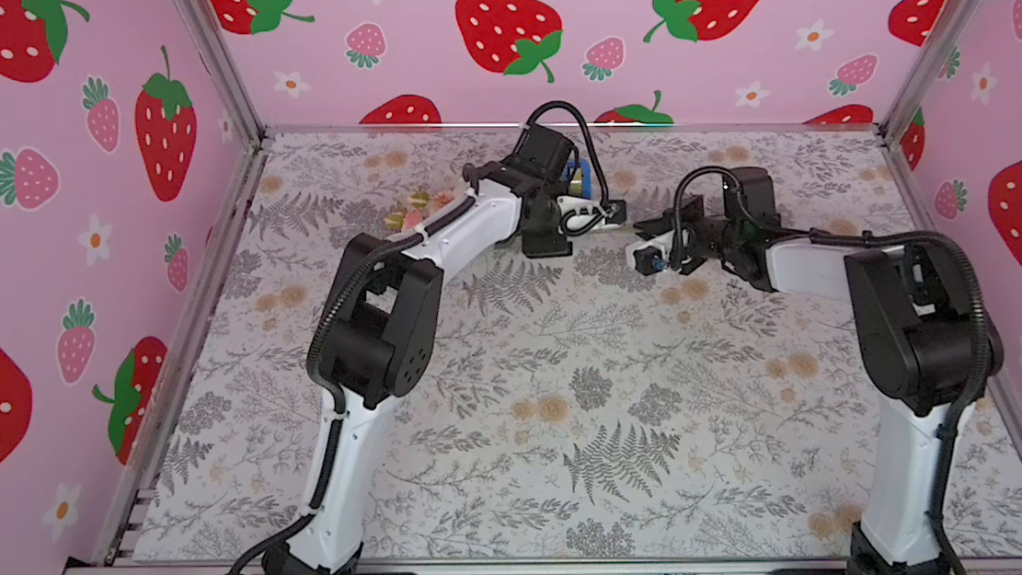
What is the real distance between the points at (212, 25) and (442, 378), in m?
0.668
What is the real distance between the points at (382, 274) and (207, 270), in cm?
61.9
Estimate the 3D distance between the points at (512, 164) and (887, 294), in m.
0.439
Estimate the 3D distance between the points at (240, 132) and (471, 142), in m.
0.427
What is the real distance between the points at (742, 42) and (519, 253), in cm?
51.5
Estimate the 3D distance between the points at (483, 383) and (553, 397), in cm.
9.9
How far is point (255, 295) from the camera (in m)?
1.016
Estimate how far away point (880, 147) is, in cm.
124.0
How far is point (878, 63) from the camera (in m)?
1.166
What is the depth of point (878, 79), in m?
1.190
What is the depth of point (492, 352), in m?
0.957
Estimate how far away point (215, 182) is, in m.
1.194
